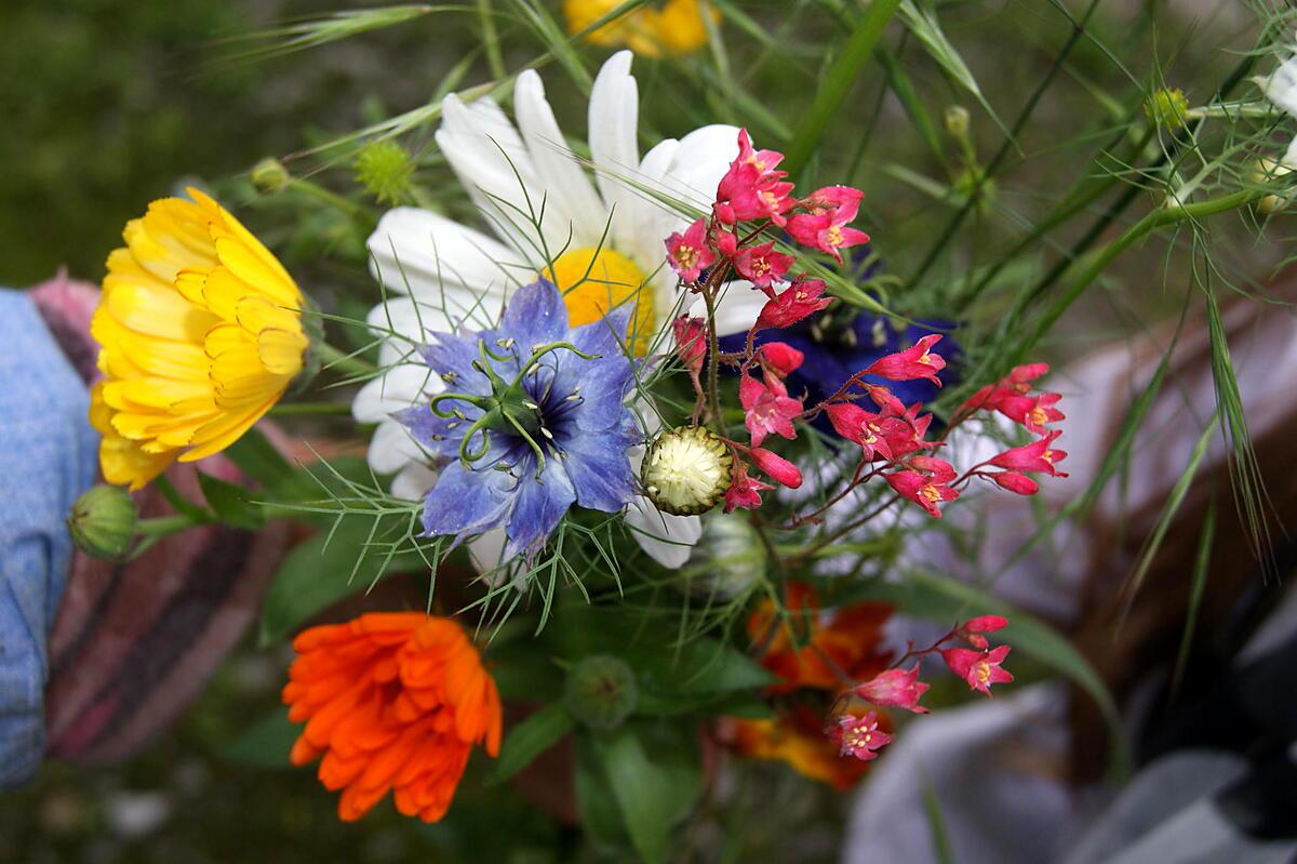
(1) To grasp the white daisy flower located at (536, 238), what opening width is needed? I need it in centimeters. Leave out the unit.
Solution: 7.5
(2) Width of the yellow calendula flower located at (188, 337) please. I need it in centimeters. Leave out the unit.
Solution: 4.5
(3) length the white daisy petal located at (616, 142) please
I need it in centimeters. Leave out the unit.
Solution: 2.9
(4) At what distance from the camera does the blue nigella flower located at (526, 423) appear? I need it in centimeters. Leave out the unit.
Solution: 24.3
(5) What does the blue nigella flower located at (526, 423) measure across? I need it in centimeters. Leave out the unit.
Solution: 3.8
